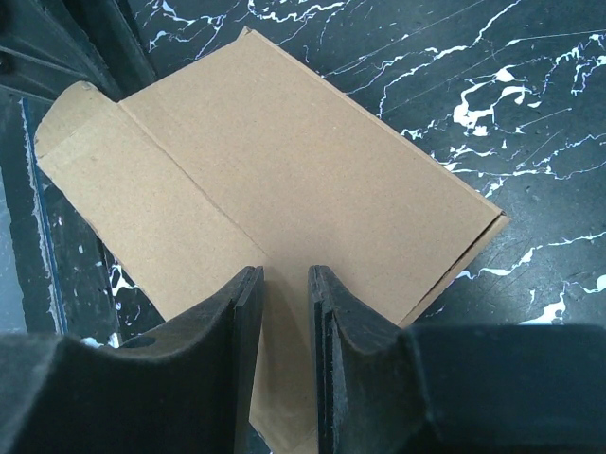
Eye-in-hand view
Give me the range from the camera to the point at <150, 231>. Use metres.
0.165 m
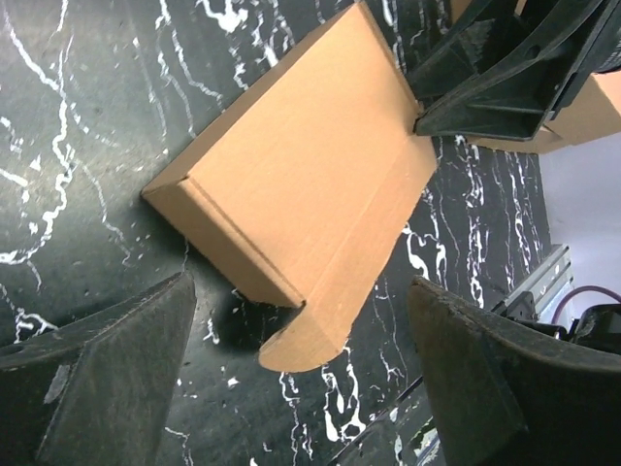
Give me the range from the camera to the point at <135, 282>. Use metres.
0.196 m
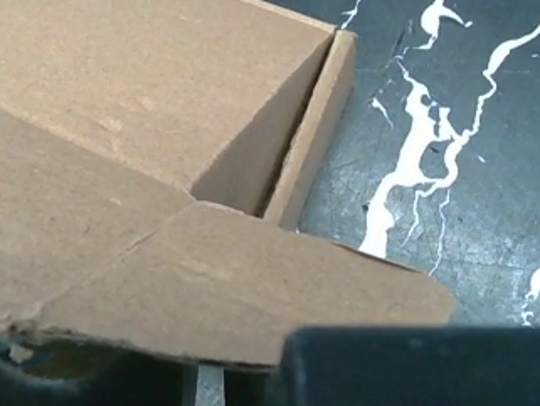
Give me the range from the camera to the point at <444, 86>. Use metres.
0.219 m
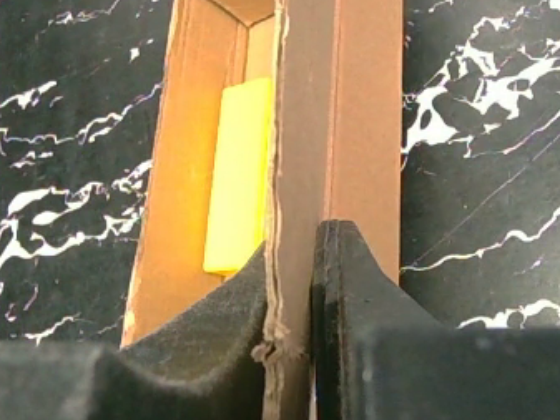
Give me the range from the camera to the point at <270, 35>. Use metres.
0.321 m
